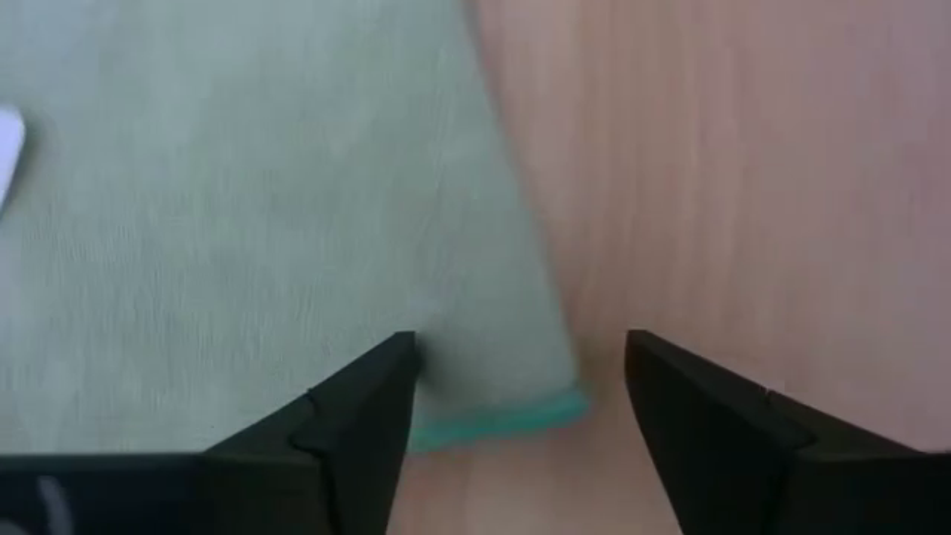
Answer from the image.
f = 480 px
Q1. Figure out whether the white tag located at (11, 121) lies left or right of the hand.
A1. left

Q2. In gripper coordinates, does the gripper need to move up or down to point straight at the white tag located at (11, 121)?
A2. up

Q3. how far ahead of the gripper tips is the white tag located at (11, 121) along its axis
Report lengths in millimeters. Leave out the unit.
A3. 40

